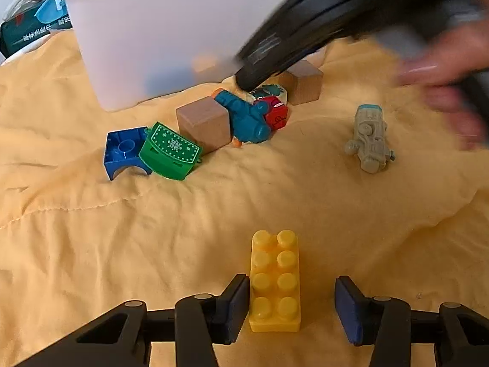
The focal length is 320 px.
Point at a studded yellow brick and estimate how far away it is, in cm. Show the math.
Pixel: (274, 281)
Edges: (275, 233), (275, 332)
Apparent size = 332 - 233 = 99 px
True size ≈ 4.7 cm
Depth = focal length × true size / apparent size = 320 × 4.7 / 99 = 15.2 cm
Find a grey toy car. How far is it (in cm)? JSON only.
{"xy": [369, 138], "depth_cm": 21.7}
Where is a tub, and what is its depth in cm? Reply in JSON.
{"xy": [165, 15], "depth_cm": 19.9}
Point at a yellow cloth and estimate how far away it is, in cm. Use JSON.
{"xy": [80, 250], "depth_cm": 15.8}
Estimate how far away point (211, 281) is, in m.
0.162
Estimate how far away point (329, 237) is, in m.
0.183
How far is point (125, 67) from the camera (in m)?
0.221
